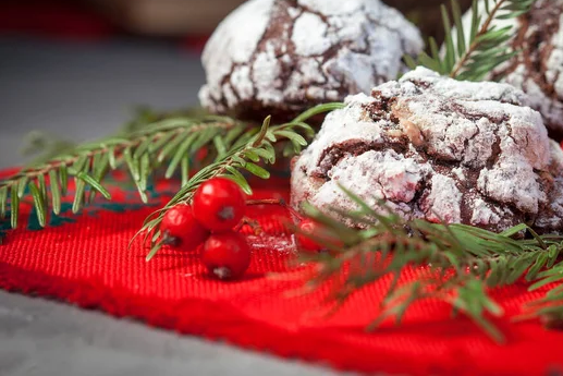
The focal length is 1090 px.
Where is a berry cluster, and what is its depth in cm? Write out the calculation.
Location: (223, 228)
Edge pixels: (162, 221), (315, 237)
Size in pixels = √((315 - 162)² + (237 - 221)²) = 154 px
Physical size ≈ 2.7 cm
Distance = focal length × physical size / size in pixels = 1090 × 2.7 / 154 = 19.1 cm
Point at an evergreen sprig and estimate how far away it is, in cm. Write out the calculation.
Location: (241, 161)
Edge pixels: (132, 240), (339, 102)
Size in pixels = √((339 - 132)² + (240 - 102)²) = 249 px
Physical size ≈ 5.0 cm
Distance = focal length × physical size / size in pixels = 1090 × 5.0 / 249 = 21.9 cm
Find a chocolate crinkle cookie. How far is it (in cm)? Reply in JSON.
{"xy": [441, 157], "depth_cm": 20.7}
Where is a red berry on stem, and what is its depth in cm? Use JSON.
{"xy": [219, 204], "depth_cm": 19.4}
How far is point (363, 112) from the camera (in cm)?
21.2
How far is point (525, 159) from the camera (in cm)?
20.9
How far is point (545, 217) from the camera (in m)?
0.211
